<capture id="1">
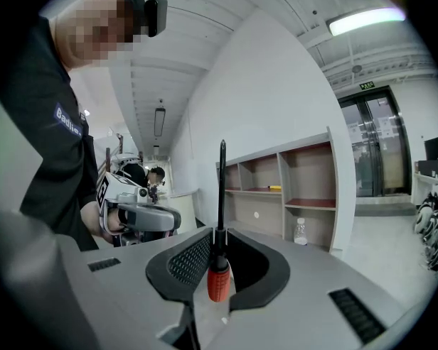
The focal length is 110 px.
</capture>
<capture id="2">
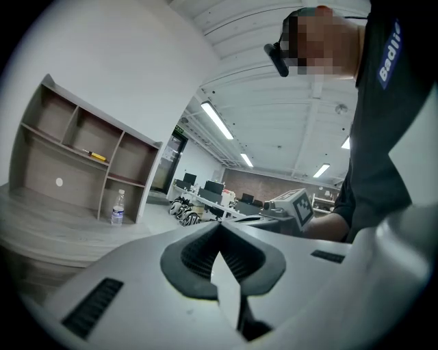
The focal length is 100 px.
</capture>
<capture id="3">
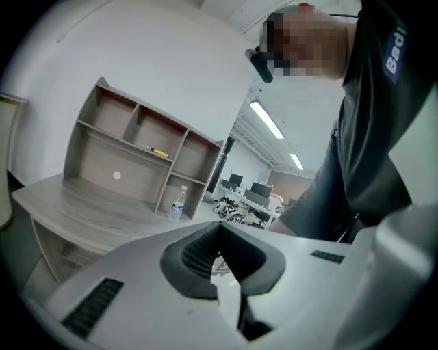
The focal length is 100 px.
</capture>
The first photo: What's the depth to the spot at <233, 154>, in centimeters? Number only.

95.9

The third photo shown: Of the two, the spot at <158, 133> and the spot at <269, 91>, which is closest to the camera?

spot at <158, 133>

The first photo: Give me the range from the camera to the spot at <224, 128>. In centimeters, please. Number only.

102.3

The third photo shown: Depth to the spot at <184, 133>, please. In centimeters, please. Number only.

55.8

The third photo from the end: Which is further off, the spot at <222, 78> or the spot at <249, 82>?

spot at <222, 78>

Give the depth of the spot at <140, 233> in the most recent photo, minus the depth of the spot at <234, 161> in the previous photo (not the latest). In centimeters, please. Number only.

-442.4

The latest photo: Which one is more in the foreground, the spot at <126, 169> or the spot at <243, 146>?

spot at <126, 169>

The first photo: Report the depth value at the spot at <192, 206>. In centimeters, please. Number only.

137.1

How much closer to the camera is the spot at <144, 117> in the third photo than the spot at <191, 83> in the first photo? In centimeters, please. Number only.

100.5

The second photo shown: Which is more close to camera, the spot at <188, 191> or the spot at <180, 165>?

spot at <188, 191>

